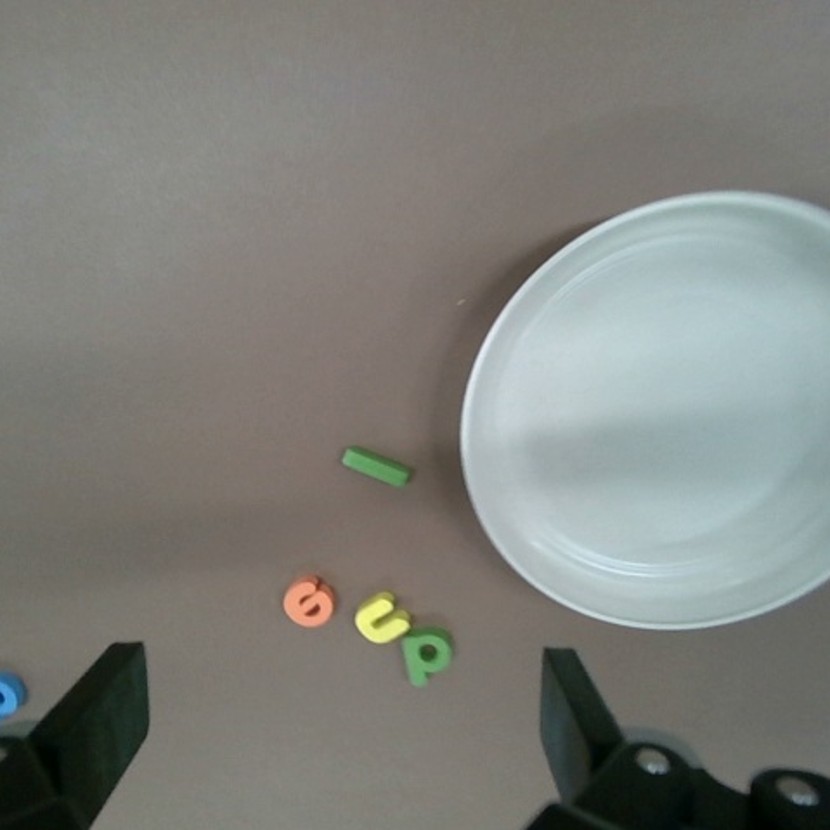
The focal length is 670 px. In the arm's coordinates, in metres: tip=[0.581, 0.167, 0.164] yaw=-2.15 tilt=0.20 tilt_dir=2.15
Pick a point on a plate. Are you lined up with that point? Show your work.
Plate: at (699, 408)
Spot straight below the gripper: (396, 439)
Gap right in the image ≈ 0.138 m
Gap up in the image ≈ 0.019 m
Image right, in the arm's axes = (cos(yaw), sin(yaw)) = (cos(-2.15), sin(-2.15)) = (-0.547, -0.837)
Image up, in the arm's axes = (-sin(yaw), cos(yaw)) = (0.837, -0.547)
Move = gap right * image right + gap up * image up = 0.138 * (-0.547, -0.837) + 0.019 * (0.837, -0.547) = (-0.060, -0.126) m
Goal = tip + move = (0.581, 0.167) + (-0.060, -0.126) = (0.521, 0.041) m
Length of the move = sqrt((-0.060)^2 + (-0.126)^2) = 0.140 m
Lined up (within 0.02 m)? 0.140 >= 0.02, so no
